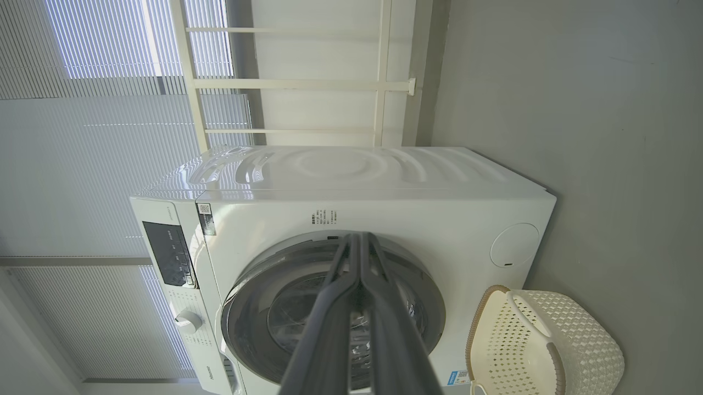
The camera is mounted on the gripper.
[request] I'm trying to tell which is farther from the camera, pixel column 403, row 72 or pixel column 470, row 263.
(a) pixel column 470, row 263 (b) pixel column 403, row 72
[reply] (b)
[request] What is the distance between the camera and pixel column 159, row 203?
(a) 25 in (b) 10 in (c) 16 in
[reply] (c)
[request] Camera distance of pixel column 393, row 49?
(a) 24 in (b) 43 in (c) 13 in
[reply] (b)
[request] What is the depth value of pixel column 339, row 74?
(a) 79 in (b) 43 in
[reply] (b)
